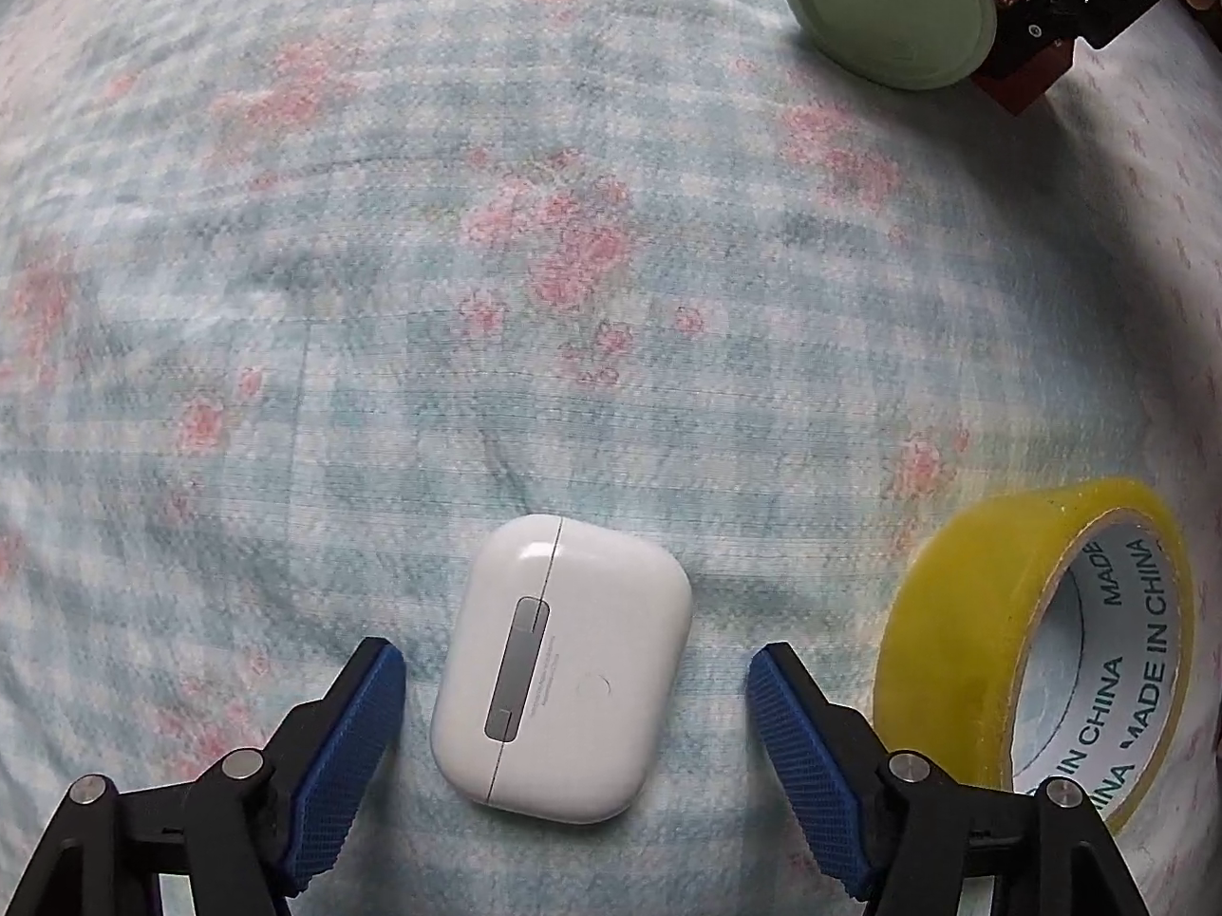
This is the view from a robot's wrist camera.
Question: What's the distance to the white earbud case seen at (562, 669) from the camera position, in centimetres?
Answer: That's 9.9 cm.

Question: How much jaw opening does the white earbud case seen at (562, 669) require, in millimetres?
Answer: It's about 41 mm across.

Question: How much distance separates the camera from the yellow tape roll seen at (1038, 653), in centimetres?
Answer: Close to 12.1 cm.

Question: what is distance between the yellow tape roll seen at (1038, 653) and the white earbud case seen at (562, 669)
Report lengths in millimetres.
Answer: Looks like 133 mm.

